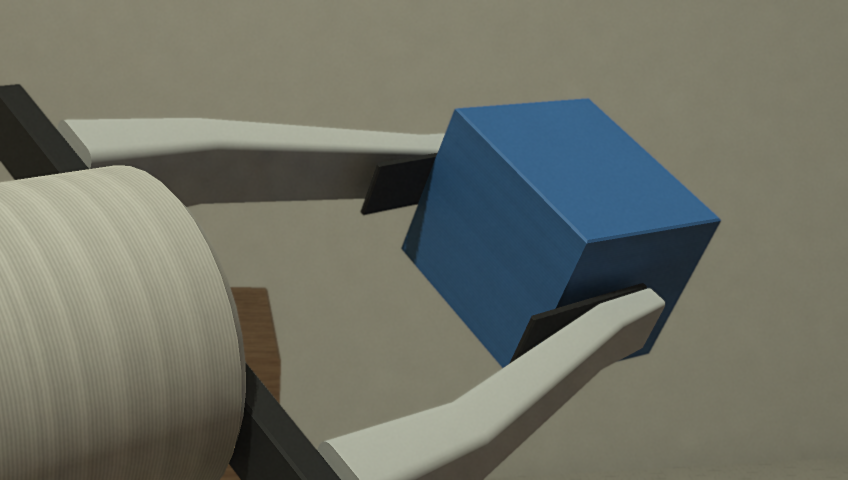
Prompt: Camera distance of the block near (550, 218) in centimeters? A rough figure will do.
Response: 27

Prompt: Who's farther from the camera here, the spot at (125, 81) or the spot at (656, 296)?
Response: spot at (125, 81)

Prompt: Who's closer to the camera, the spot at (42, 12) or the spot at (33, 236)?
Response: spot at (33, 236)

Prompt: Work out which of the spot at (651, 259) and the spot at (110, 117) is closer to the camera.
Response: spot at (651, 259)

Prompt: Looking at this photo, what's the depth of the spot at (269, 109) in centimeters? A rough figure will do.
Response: 313

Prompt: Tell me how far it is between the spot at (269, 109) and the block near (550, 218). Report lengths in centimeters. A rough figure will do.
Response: 290

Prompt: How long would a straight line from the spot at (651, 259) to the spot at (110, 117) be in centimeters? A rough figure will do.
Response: 286

